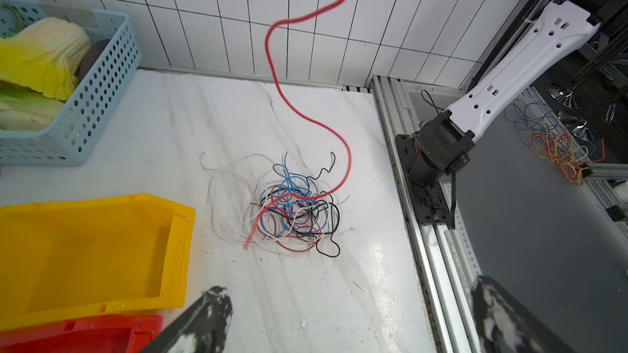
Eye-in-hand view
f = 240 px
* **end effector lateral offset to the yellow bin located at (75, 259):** left 12.9 inches
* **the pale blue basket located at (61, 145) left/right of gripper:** left
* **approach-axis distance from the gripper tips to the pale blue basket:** 9.3 inches
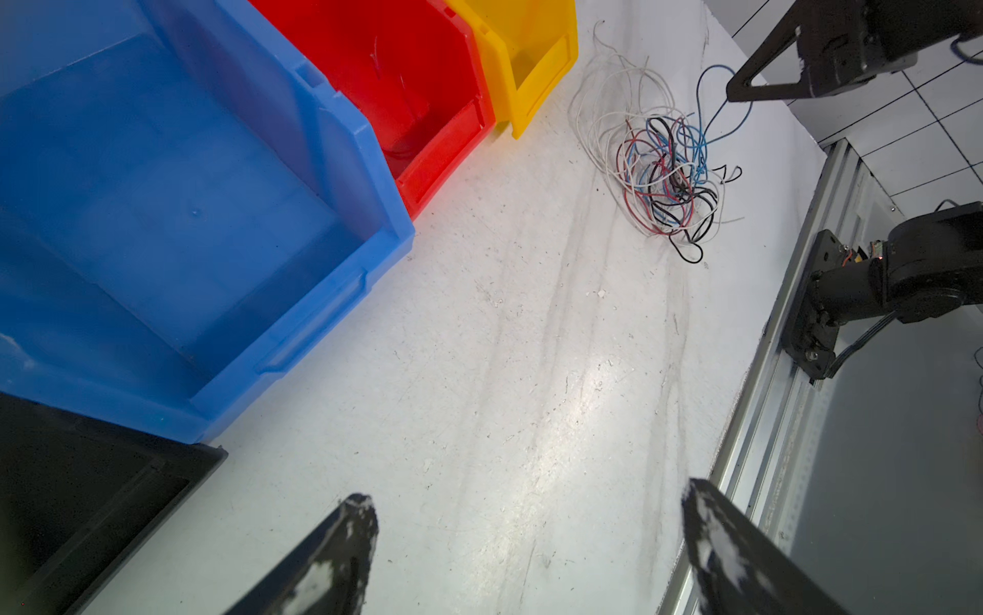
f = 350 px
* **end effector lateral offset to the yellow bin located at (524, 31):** right 0.6 inches
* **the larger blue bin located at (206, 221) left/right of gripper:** left
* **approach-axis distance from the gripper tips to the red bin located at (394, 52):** 10.5 inches
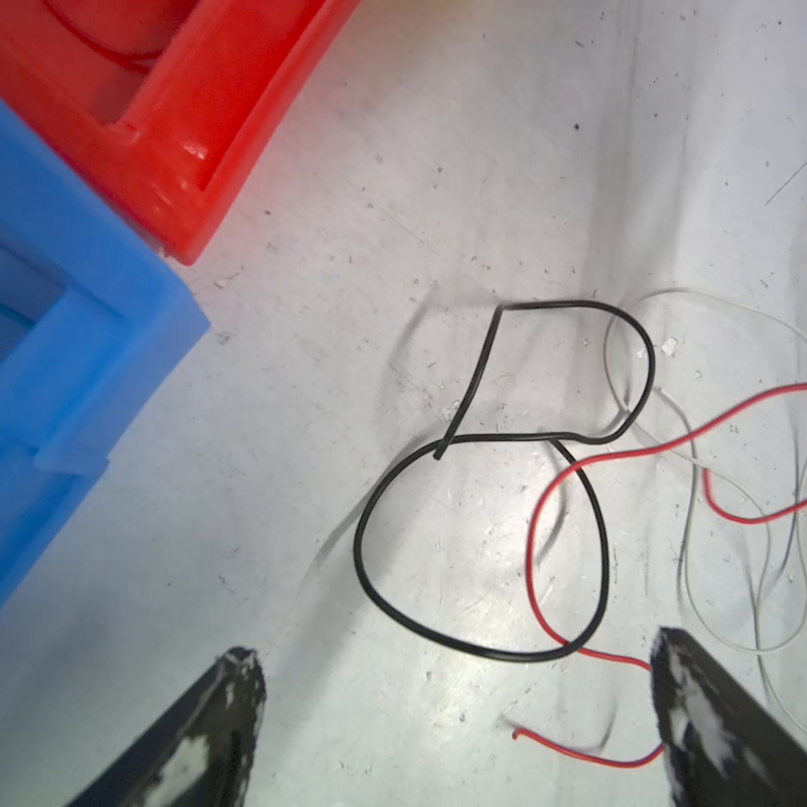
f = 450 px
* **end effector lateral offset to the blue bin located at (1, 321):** left 4.4 inches
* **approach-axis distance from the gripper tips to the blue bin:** 2.1 inches
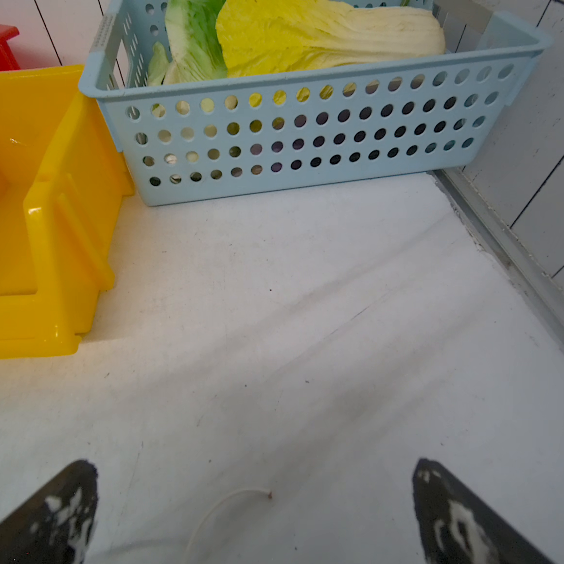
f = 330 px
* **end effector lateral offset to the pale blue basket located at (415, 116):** right 4.3 inches
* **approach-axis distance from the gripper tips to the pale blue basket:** 7.4 inches
